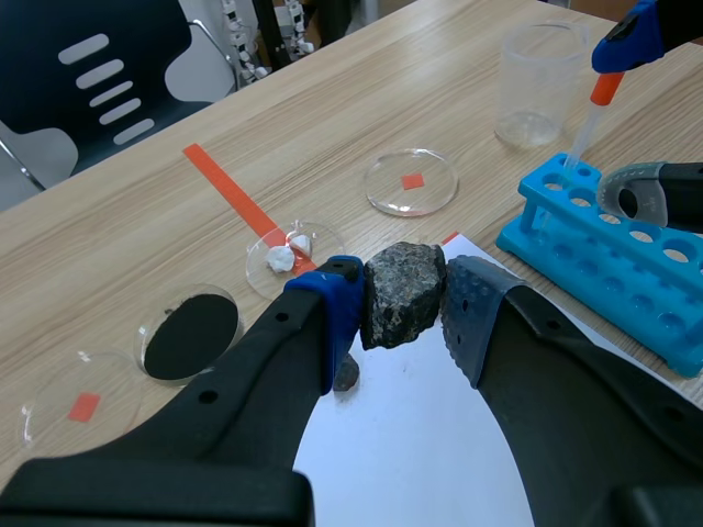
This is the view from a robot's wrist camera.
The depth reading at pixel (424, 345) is 31.9 cm.
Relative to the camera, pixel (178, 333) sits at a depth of 35.0 cm.
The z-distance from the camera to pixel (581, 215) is 28.1 cm.
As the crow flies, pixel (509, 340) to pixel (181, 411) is 7.5 cm.
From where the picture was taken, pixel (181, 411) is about 7.3 cm away.
